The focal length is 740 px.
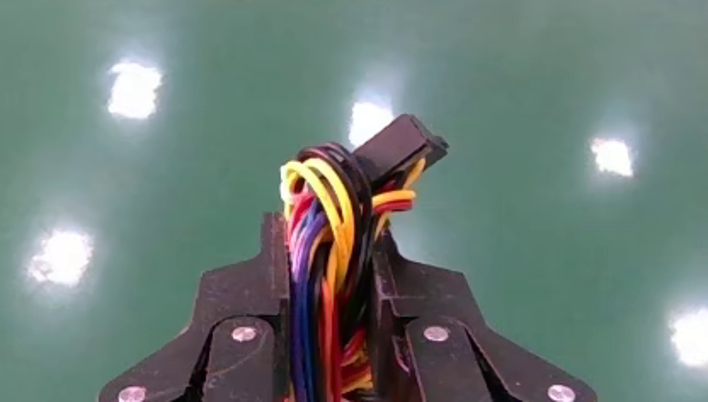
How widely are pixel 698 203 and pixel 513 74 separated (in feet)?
2.372

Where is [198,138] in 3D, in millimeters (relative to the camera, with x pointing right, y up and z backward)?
(-423, 167, -1978)

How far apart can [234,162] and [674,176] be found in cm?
130.4

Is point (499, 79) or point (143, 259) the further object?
point (499, 79)

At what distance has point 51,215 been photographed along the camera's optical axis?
5.412 ft

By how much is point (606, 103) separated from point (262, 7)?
1202 millimetres

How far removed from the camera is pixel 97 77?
210.0 cm

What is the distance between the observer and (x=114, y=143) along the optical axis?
1887 mm

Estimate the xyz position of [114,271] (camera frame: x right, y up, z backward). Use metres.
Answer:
(-0.520, -0.153, -1.560)

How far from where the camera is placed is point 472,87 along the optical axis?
97.24 inches

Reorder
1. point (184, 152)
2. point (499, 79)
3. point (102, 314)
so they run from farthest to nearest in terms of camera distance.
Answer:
1. point (499, 79)
2. point (184, 152)
3. point (102, 314)

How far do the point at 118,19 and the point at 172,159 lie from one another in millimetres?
741

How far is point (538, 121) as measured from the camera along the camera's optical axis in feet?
7.823

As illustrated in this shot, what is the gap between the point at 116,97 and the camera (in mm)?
2042

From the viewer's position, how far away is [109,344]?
1412mm

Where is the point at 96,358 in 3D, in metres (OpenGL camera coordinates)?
(-0.500, -0.304, -1.382)

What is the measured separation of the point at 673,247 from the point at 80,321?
150.6 centimetres

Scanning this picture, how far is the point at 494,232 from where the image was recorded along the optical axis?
1.928 meters

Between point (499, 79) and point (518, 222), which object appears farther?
point (499, 79)

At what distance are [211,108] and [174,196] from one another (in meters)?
0.407

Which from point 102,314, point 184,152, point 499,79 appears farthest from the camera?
point 499,79

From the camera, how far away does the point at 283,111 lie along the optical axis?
7.105ft
